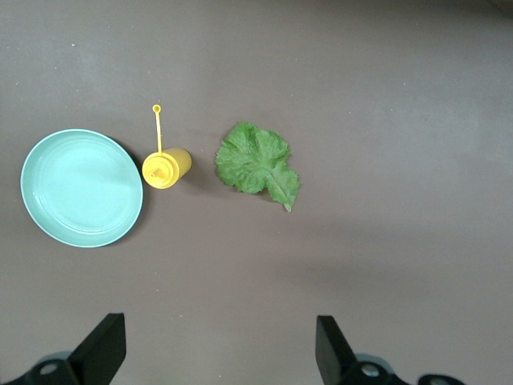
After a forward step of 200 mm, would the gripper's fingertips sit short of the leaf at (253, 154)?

Yep

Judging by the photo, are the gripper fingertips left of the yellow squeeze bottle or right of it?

Right

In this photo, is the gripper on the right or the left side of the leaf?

Left

